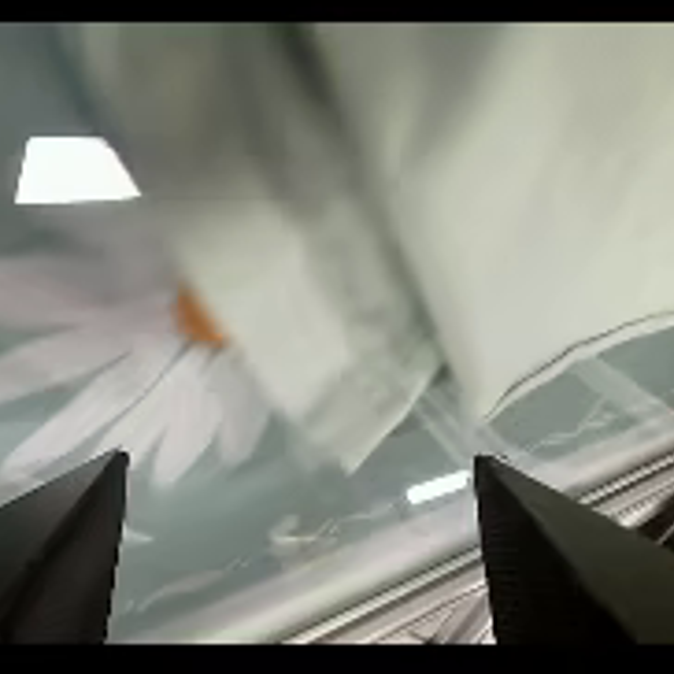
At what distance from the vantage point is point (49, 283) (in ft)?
0.50

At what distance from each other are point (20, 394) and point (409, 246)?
0.10m

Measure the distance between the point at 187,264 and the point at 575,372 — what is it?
8.42 inches

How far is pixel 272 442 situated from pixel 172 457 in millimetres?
34

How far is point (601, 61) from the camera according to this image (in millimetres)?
206

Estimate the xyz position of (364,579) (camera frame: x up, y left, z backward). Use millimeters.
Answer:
(-100, -11, -367)

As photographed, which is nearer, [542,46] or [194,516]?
[542,46]

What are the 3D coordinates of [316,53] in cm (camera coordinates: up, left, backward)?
(4.8, 0.3, -15.2)

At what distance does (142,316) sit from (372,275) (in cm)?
6.1

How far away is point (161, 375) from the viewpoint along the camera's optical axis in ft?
0.62

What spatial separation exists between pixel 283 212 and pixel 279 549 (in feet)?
0.49

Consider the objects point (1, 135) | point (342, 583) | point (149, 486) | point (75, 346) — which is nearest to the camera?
point (1, 135)

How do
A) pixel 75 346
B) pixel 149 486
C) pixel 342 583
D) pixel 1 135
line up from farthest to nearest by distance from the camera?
pixel 342 583 > pixel 149 486 > pixel 75 346 > pixel 1 135

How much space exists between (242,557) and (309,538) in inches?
1.18

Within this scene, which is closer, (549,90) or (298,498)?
(549,90)

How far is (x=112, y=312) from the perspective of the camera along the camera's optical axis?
166 mm

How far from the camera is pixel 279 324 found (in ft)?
0.66

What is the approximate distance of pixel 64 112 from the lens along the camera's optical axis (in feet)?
0.43

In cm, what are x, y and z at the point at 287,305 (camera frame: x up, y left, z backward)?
(0.7, 1.1, -19.9)

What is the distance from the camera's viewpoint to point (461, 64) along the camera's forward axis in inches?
6.98

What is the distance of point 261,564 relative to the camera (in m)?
0.29

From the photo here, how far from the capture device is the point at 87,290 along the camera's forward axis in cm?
15.8

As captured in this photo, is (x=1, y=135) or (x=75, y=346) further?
(x=75, y=346)
